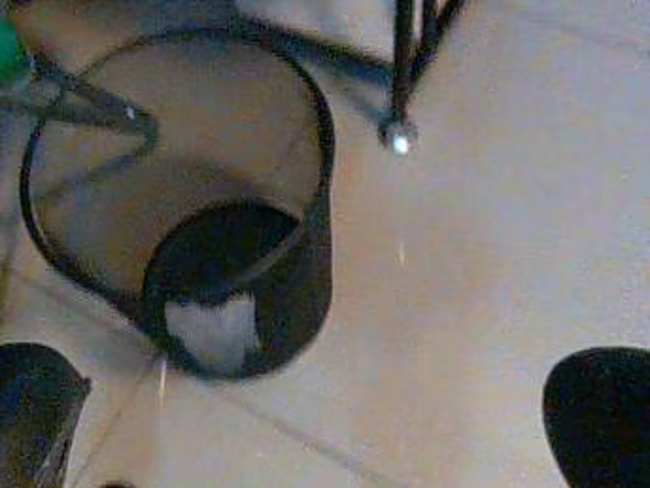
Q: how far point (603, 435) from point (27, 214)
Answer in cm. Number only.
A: 54.3
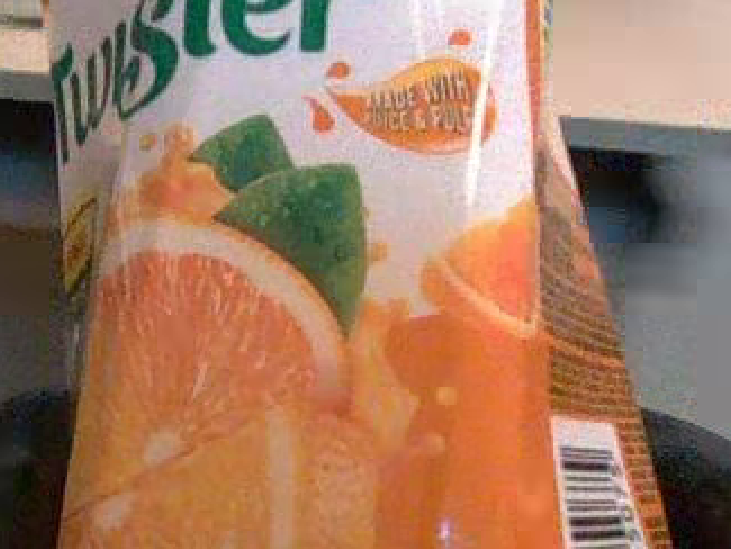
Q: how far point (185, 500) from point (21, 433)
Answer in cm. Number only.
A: 2.2
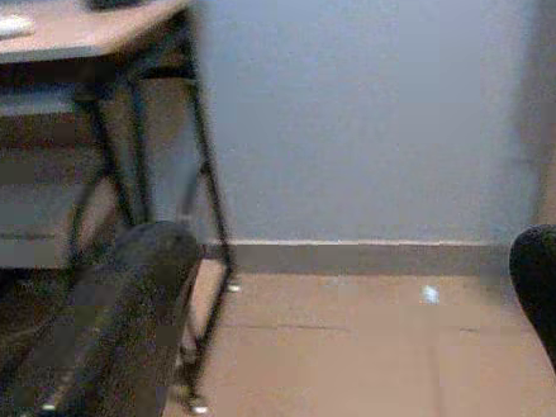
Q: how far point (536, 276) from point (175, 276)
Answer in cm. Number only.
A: 6.5
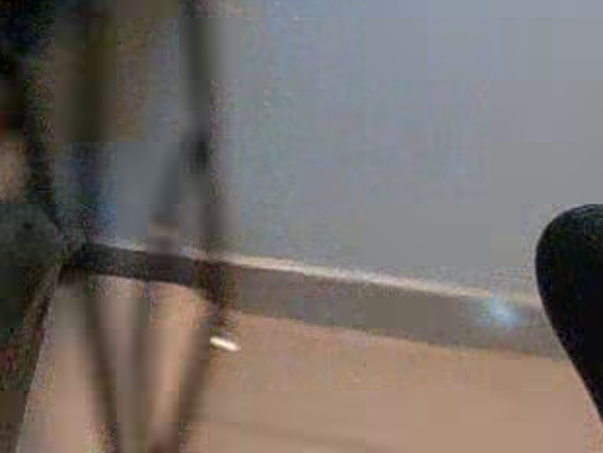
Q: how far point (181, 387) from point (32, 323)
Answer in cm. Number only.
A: 87.0
